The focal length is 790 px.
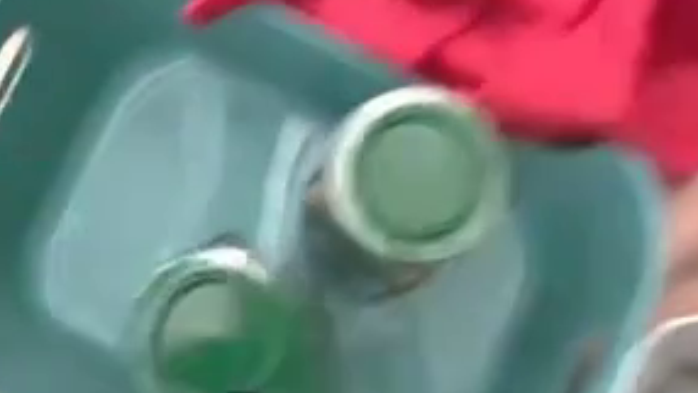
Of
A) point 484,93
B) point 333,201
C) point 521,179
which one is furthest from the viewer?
point 521,179

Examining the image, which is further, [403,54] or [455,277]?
[455,277]

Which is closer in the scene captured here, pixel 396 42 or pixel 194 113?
pixel 396 42

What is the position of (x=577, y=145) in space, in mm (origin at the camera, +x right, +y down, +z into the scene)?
(70, -15, 246)

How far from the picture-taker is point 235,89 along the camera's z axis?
307 millimetres

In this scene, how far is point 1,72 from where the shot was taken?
9.50 inches

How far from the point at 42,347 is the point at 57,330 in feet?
0.067

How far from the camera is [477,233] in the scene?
7.75 inches

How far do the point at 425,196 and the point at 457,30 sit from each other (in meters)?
0.081

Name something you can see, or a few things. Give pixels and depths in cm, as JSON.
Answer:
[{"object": "teal bin", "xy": [47, 167], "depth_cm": 28.3}]

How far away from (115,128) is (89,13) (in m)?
0.048

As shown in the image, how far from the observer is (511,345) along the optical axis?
0.959 feet

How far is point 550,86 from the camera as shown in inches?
9.08

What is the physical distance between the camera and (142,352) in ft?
0.612

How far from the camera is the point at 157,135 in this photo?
302 millimetres

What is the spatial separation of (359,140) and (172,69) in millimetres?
131

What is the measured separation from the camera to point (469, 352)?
29.7 cm

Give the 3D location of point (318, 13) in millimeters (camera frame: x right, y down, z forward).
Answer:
(-10, -58, 263)
